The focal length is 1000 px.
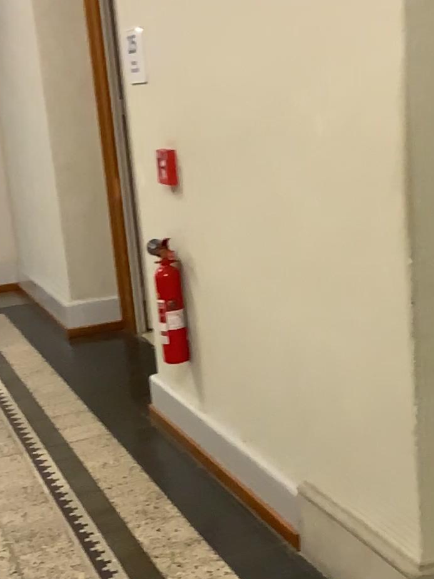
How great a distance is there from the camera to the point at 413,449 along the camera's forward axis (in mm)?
2476

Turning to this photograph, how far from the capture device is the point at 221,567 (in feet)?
10.2

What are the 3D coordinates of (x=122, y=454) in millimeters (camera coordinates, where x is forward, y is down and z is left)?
(4199, 699, 400)

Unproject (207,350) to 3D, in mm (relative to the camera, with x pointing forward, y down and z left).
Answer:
(3830, 238, 38)

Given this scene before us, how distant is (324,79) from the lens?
2.63 m

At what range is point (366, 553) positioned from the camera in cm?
275

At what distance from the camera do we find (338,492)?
289 centimetres

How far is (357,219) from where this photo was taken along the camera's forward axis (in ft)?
8.38

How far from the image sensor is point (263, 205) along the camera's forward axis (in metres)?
3.14

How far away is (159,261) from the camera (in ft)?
13.2

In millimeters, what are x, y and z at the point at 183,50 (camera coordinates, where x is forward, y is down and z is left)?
(3601, -851, 119)

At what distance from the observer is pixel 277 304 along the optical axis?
3.15 m
